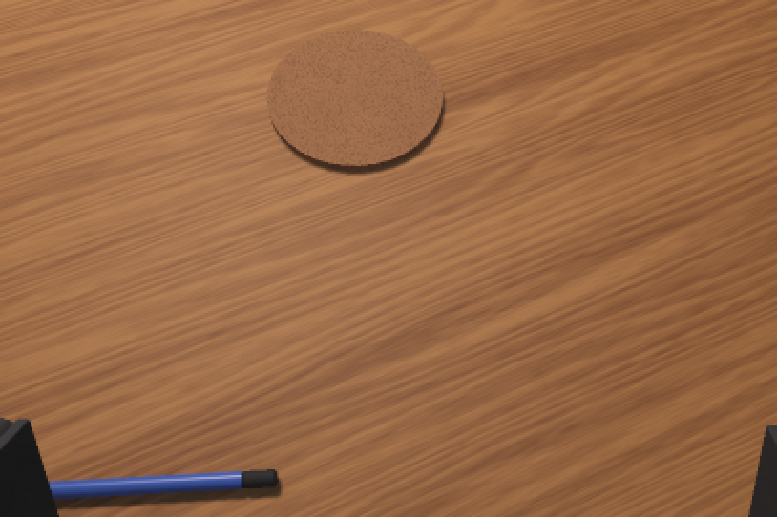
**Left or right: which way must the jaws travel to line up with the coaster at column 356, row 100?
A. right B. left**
B

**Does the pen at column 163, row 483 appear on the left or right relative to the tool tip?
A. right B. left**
B

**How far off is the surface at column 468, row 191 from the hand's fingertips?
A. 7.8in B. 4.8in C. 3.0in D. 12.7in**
D

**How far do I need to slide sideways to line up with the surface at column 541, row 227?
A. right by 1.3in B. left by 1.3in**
A

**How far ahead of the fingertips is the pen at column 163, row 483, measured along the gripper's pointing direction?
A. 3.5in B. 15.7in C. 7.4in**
C

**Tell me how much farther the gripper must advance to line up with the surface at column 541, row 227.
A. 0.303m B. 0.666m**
A

